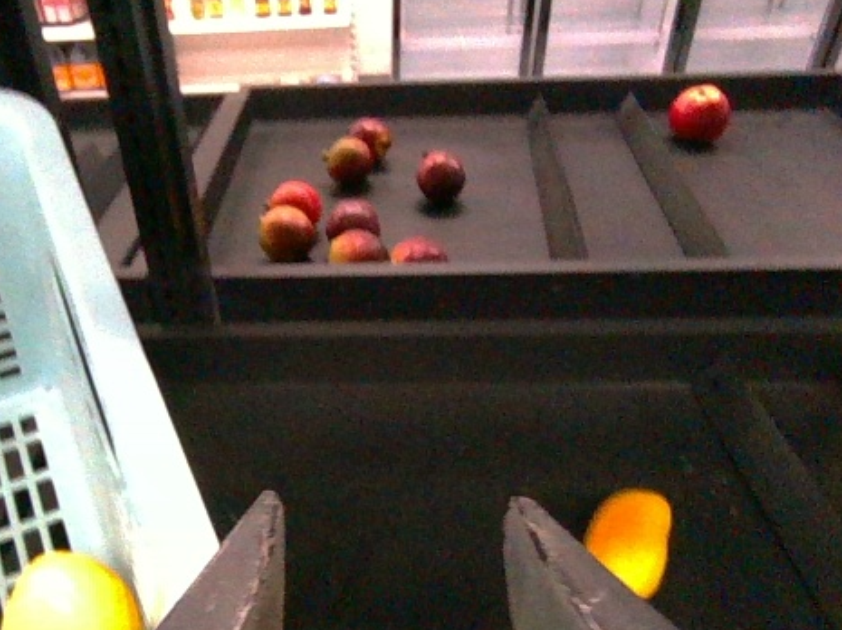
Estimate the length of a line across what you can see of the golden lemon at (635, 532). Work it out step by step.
Real size ≈ 6.7 cm
Endpoints: (603, 502), (665, 560)
Apparent size = sqrt((665 - 603)^2 + (560 - 502)^2) = 85 px
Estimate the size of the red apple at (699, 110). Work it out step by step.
Real size ≈ 9.2 cm
Endpoints: (699, 85), (699, 142)
Apparent size = 142 - 85 = 57 px
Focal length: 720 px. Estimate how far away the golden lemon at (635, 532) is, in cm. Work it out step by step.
Distance from the camera = focal length * real size / apparent size = 720 * 6.7 / 85 = 56.8 cm
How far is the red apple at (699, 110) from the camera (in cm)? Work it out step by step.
Distance from the camera = focal length * real size / apparent size = 720 * 9.2 / 57 = 116.2 cm
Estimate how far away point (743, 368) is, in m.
0.768
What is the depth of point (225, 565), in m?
0.081
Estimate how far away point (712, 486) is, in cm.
66.1
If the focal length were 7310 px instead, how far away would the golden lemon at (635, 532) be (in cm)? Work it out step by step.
Distance from the camera = focal length * real size / apparent size = 7310 * 6.7 / 85 = 576.2 cm
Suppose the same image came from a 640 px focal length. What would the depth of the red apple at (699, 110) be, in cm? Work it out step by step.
Distance from the camera = focal length * real size / apparent size = 640 * 9.2 / 57 = 103.3 cm
